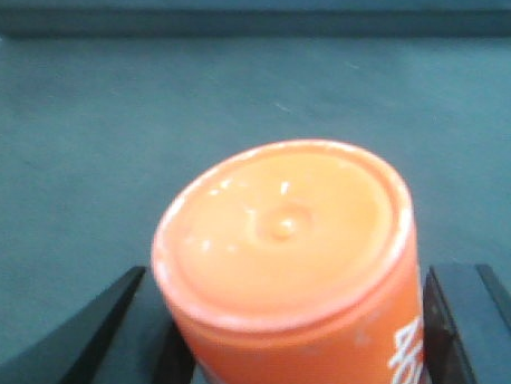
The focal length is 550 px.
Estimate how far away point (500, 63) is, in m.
0.73
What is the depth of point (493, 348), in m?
0.09
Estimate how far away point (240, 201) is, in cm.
12.0
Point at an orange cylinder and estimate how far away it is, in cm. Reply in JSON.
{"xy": [286, 268], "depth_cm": 10.1}
